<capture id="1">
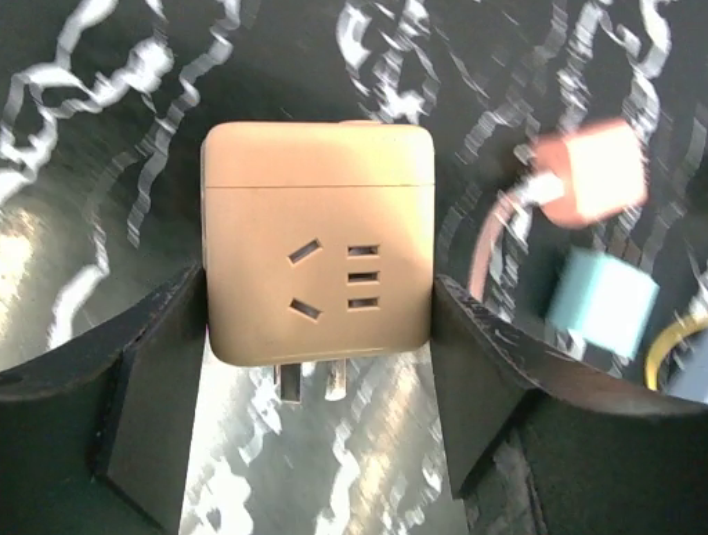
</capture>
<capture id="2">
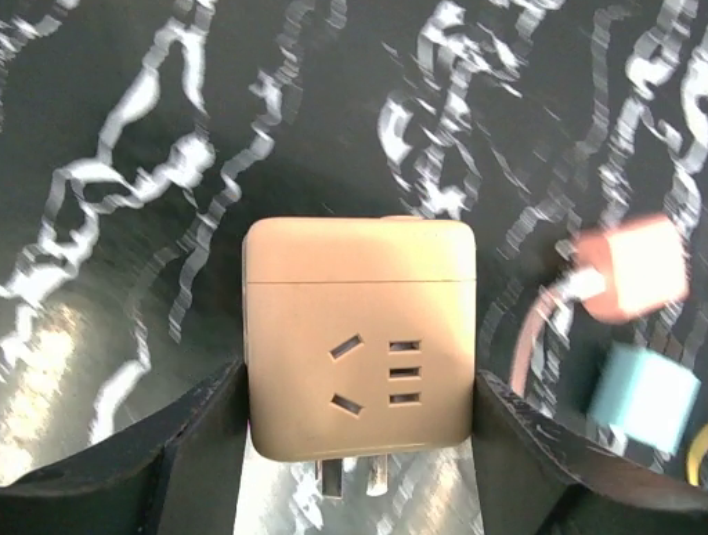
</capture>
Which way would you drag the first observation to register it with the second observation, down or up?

down

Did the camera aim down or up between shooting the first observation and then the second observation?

up

